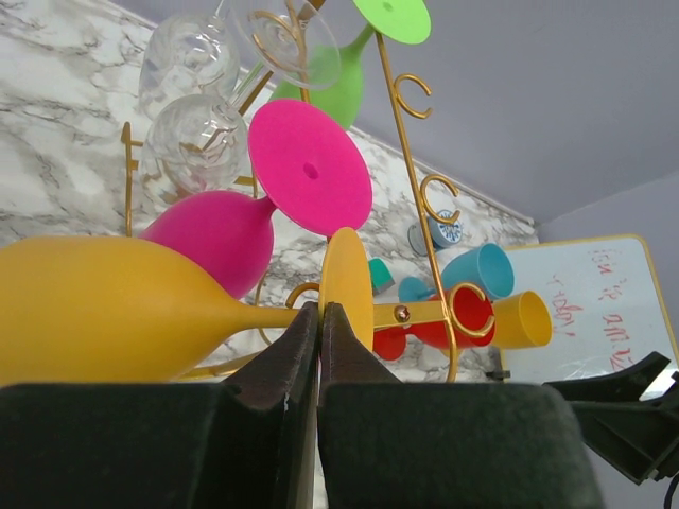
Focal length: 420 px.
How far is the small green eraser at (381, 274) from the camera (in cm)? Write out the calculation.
Actual size ≈ 5.3 cm
Edge pixels: (379, 258), (384, 291)
Size in pixels = sqrt((384 - 379)^2 + (291 - 258)^2) = 33 px
Distance from the camera = focal length * actual size / size in pixels = 420 * 5.3 / 33 = 67.5 cm
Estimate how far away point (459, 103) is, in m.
0.71
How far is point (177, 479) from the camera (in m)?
0.03
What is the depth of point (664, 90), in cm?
66.6
